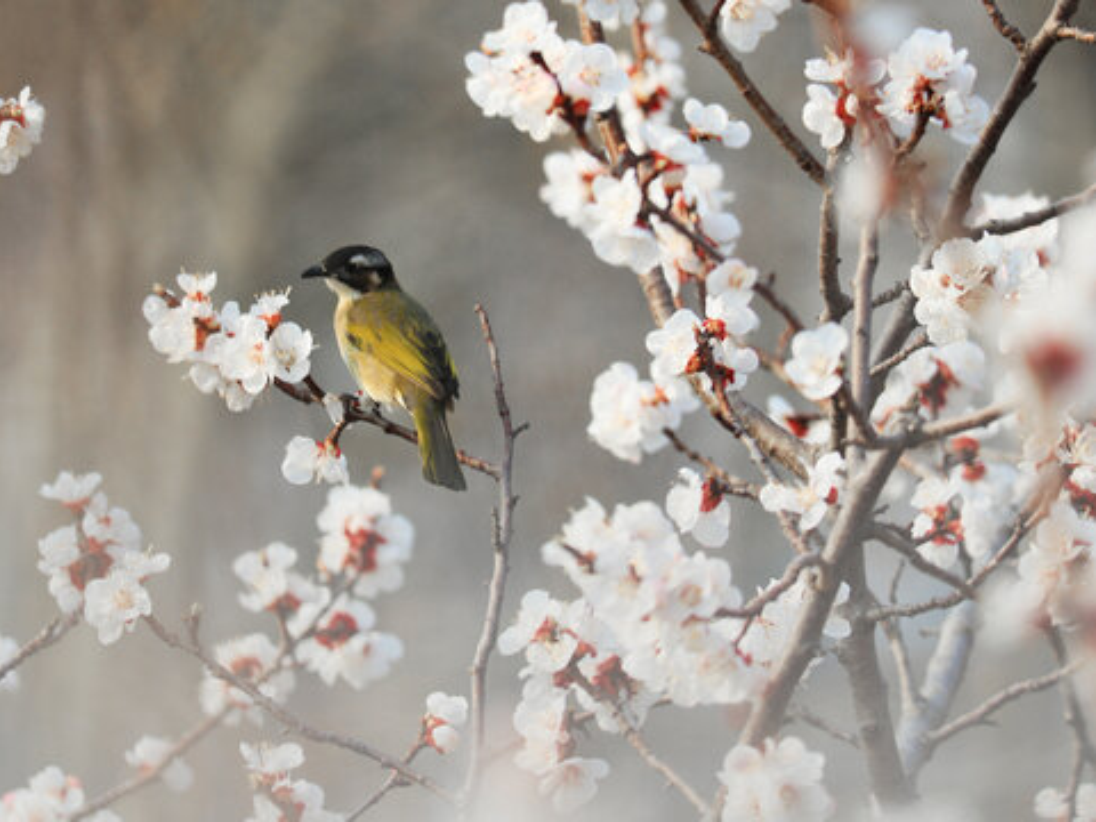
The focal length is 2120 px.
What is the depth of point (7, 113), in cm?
131.1
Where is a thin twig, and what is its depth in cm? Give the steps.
Position in the image: (498, 562)
Edge pixels: (466, 804), (485, 311)
Span in the image = √((485 − 466)² + (804 − 311)²) = 493 px
Physical span ≈ 27.2 cm
Distance = focal length × physical span ÷ span in the image = 2120 × 27.2 ÷ 493 = 117.0 cm
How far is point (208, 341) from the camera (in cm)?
122.6
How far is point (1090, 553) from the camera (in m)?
1.125
